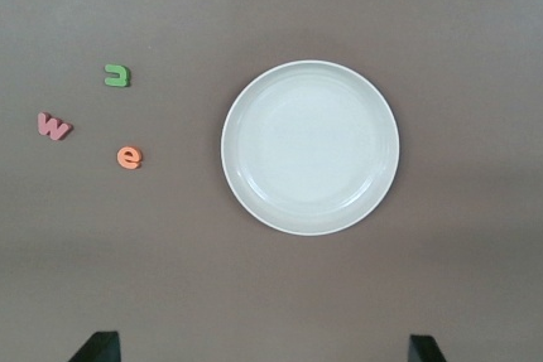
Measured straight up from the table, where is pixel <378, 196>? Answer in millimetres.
20 millimetres
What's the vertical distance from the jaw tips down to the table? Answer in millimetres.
413 millimetres
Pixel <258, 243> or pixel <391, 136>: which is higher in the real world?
Pixel <391, 136>
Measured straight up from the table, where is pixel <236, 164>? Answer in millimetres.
16 millimetres
